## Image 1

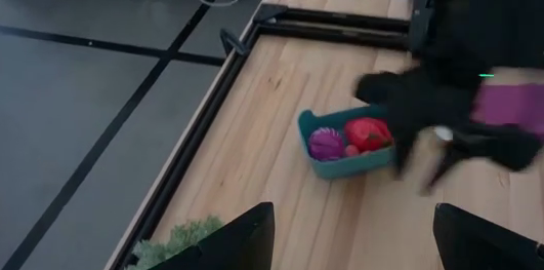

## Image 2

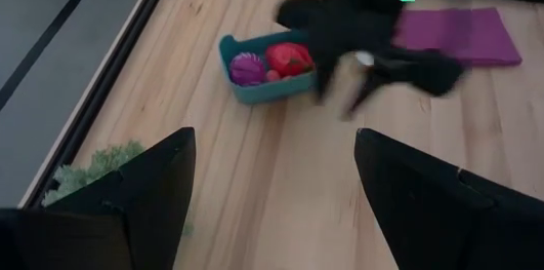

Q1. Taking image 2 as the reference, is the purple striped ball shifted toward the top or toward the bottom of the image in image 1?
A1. Toward the bottom

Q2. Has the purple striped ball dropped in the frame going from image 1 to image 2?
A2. No

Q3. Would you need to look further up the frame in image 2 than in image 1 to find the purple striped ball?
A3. Yes

